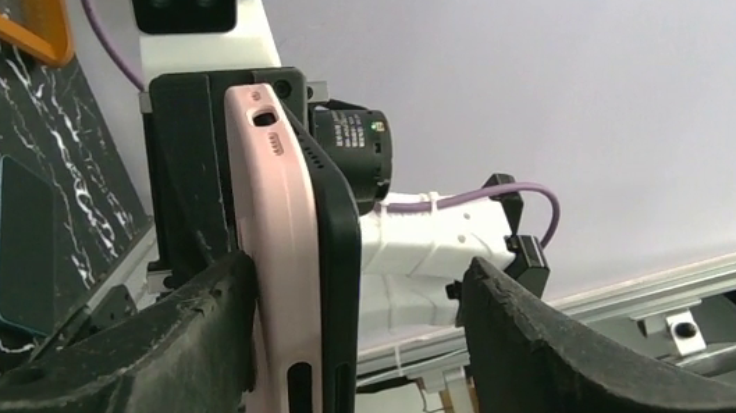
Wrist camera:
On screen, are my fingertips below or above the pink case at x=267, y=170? Below
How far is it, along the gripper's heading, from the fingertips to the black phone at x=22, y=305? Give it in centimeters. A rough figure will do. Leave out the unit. 15
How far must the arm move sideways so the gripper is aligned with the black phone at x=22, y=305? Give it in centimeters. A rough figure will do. left by 27
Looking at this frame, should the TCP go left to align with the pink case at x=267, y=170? Yes
